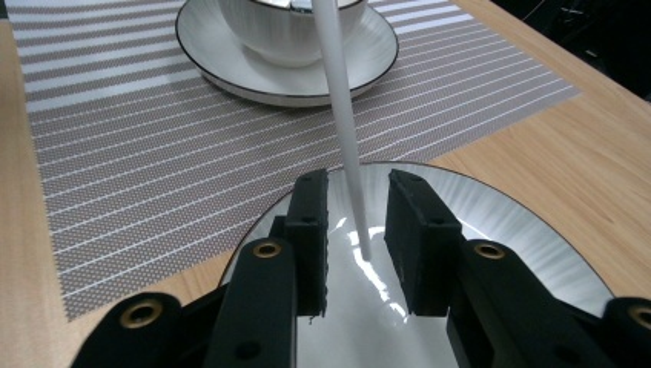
From where the picture was taken, the point at x=123, y=78 is about 25.3cm away.
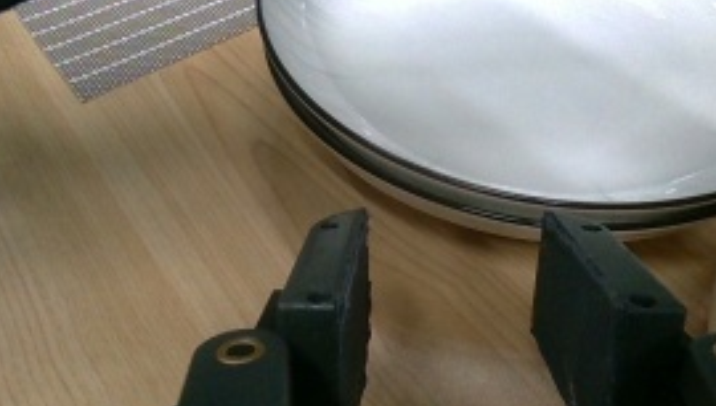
From where the picture was taken, the grey plate near x=552, y=46 is about 20.6cm away.
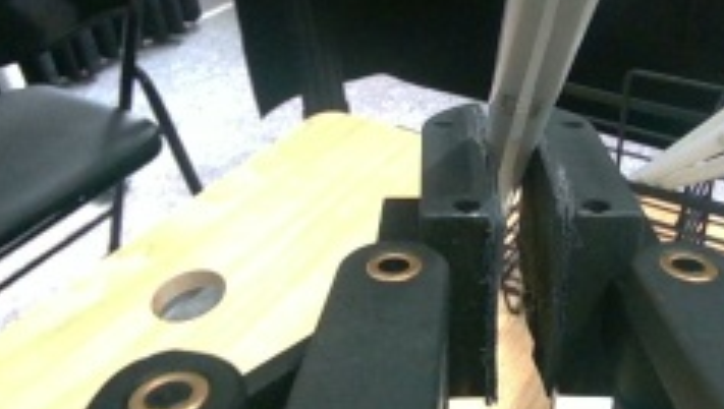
From where the picture was taken, the point at x=716, y=337 is about 6.0cm away.
